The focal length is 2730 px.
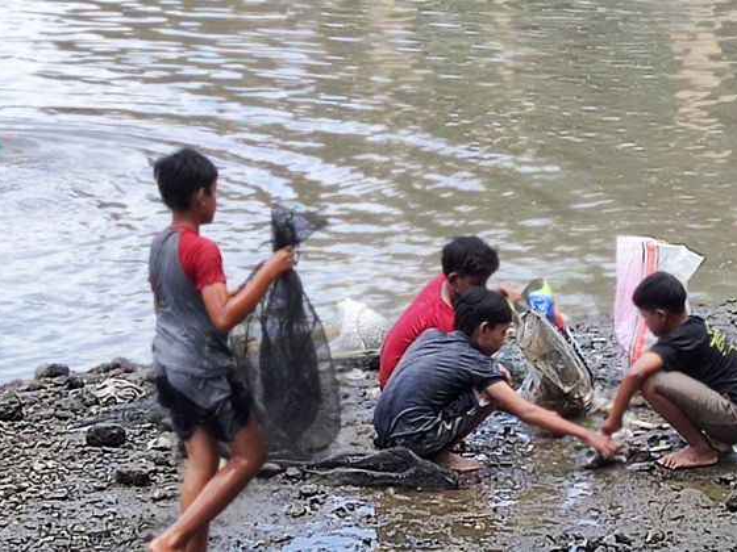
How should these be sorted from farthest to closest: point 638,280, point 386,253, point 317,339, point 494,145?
point 494,145
point 386,253
point 638,280
point 317,339

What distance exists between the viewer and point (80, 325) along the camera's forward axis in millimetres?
18597

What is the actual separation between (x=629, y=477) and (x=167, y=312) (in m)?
2.85

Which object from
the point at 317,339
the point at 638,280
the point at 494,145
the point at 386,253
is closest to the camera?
the point at 317,339

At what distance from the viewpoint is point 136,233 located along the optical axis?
22816 mm

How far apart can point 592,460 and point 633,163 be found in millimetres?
16122

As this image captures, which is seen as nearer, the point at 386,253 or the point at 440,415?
the point at 440,415

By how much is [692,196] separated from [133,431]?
13010mm

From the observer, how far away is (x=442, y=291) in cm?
1213

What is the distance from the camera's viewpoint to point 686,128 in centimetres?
3070

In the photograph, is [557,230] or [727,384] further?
[557,230]

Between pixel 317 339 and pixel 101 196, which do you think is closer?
pixel 317 339

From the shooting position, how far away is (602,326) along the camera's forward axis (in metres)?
17.1

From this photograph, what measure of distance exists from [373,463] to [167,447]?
53.2 inches

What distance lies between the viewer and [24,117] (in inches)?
1240

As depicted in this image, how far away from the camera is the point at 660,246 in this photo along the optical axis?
12.7m

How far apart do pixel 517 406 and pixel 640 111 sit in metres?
22.3

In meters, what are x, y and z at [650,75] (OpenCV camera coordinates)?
(3.83, -2.72, 37.06)

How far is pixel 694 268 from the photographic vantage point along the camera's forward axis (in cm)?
1279

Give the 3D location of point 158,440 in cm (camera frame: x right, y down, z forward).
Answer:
(-94, 74, 1225)

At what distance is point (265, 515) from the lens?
10505mm

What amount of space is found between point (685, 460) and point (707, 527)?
1231 mm

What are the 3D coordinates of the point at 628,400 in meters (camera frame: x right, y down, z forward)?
(1.03, 0.49, 10.80)
